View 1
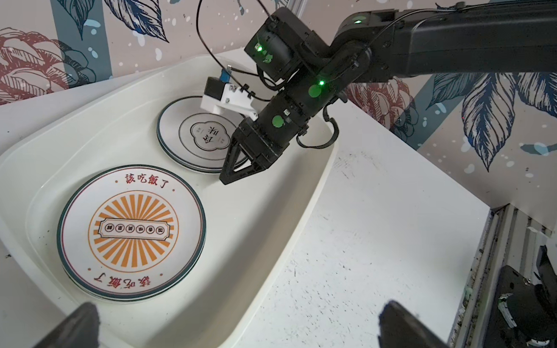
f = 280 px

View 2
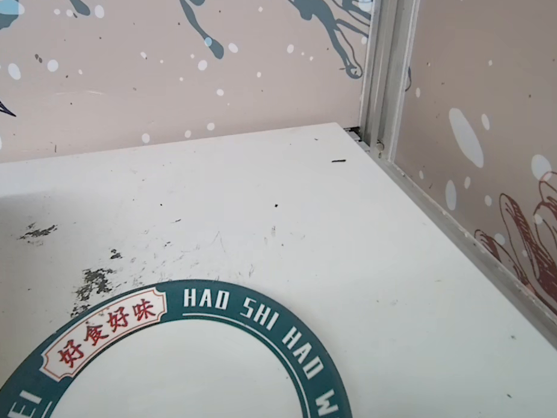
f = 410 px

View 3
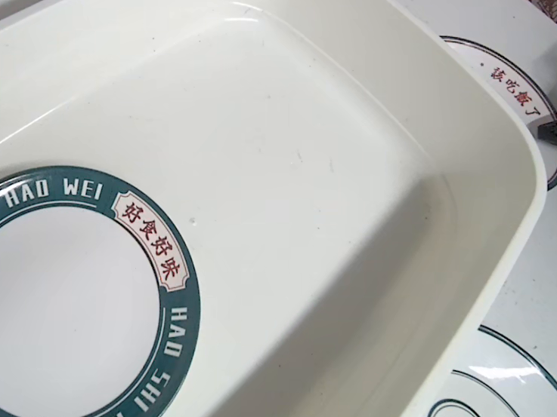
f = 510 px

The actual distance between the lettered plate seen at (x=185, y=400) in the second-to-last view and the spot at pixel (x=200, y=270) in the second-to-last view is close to ten centimetres.
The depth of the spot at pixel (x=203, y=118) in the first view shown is fifty-three centimetres.
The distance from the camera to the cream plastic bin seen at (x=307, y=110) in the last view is forty-eight centimetres.
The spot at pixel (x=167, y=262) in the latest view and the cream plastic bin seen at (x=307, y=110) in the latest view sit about twenty-one centimetres from each other.
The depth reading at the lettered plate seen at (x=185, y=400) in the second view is twenty-two centimetres.
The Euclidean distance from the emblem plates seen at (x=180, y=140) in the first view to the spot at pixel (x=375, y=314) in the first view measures thirty-nine centimetres.
